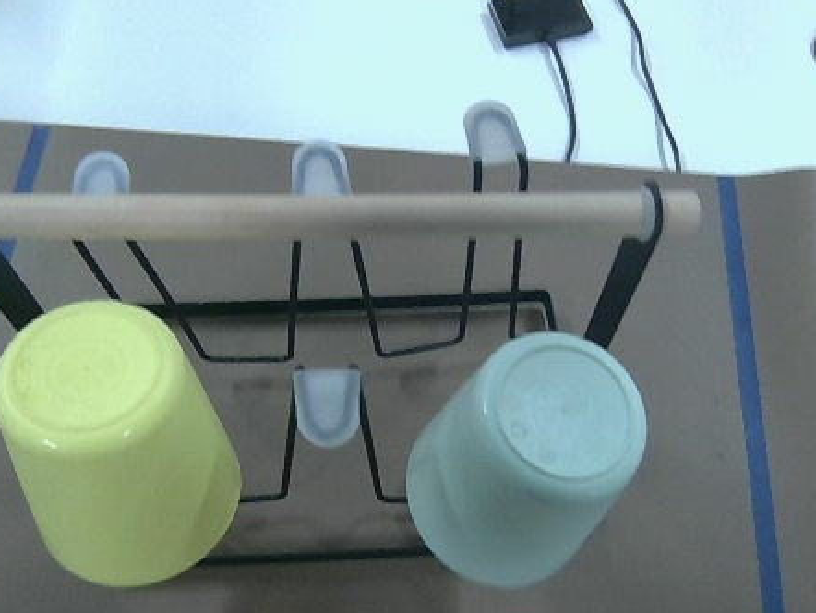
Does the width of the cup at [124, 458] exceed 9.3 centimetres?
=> nope
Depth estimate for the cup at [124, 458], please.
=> 0.258 metres
